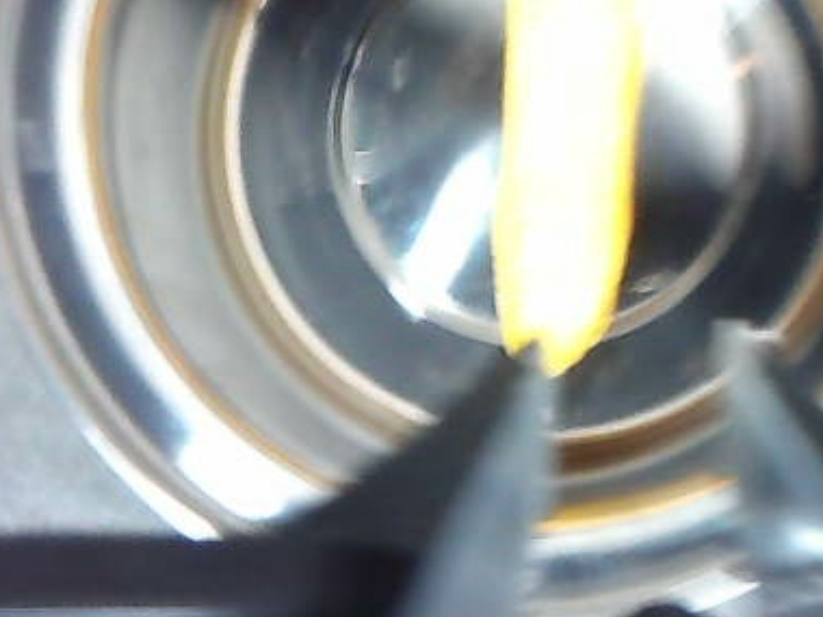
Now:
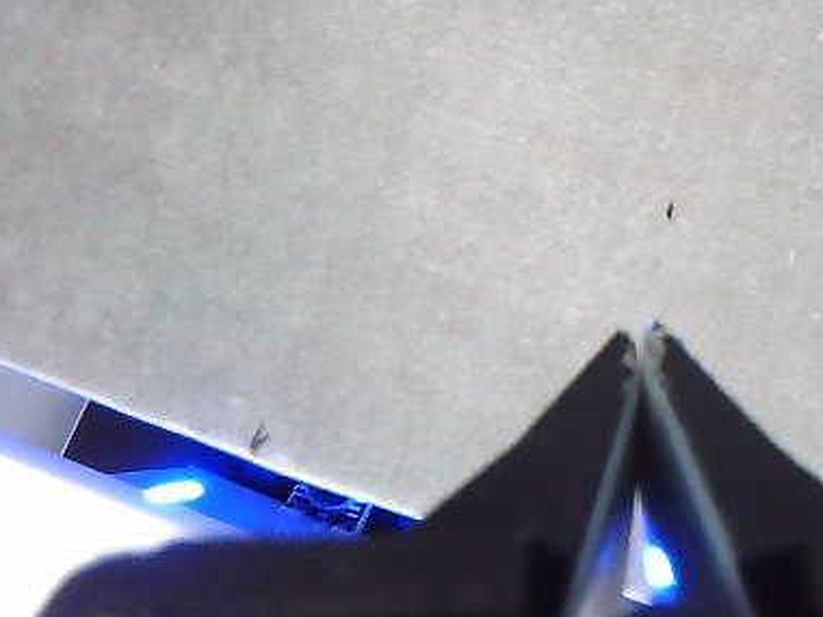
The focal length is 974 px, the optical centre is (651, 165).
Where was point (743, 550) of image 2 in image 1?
on the gripper
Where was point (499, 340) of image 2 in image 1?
out of view
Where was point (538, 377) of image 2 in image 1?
out of view
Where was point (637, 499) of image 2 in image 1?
on the gripper
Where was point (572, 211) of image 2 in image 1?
out of view
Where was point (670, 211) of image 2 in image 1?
out of view
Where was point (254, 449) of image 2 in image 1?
out of view
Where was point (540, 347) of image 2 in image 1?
out of view
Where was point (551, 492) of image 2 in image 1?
on the gripper
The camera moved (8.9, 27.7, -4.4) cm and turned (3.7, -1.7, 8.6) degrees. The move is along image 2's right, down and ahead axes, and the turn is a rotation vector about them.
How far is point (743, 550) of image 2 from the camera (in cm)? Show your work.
In image 1: it moves with the camera, so can't triangulate
Estimated depth ≈ 7.6 cm
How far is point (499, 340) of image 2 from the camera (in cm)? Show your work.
In image 1: out of view, so can't triangulate
Estimated depth ≈ 35.0 cm
